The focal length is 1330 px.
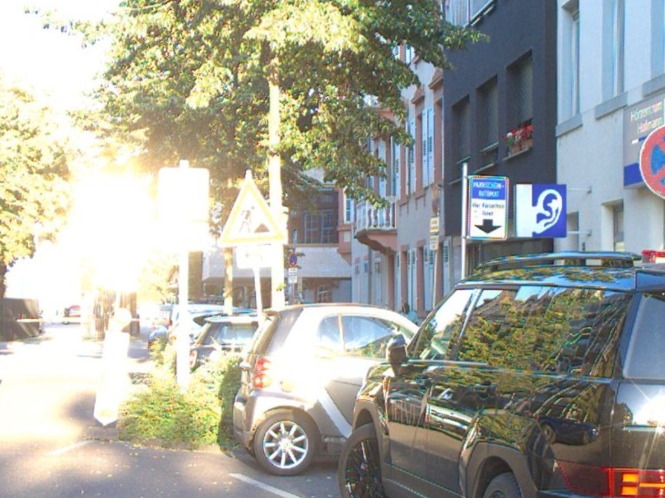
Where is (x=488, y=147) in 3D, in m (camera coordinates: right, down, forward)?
(3.28, -2.04, 28.30)

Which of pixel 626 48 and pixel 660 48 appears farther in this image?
pixel 626 48

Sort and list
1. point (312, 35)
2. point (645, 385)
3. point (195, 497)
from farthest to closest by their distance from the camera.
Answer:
point (312, 35) > point (195, 497) > point (645, 385)

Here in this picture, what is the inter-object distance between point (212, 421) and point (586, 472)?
968cm

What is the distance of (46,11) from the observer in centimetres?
1786

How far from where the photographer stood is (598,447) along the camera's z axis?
562 cm

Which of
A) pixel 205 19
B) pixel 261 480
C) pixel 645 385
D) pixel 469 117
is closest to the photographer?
pixel 645 385

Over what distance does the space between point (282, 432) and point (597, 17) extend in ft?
35.7

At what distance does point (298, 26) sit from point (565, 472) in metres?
11.0

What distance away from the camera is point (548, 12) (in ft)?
76.6

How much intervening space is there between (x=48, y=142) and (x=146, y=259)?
52.3 meters

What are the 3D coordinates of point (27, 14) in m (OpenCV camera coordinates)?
(-4.08, -2.99, 17.75)

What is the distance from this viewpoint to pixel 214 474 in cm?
1226

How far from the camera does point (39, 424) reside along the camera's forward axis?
18.2 m

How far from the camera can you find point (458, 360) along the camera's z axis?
24.9ft

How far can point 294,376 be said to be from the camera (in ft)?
40.4

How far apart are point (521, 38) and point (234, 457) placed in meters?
13.4

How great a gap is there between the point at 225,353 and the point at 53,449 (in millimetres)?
5392

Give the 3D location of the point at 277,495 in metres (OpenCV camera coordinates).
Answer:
(-0.44, 1.91, 10.70)

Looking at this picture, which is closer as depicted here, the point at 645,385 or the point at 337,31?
the point at 645,385

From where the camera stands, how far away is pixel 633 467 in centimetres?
546

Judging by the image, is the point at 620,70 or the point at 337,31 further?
the point at 620,70

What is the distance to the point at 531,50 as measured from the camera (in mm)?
24300
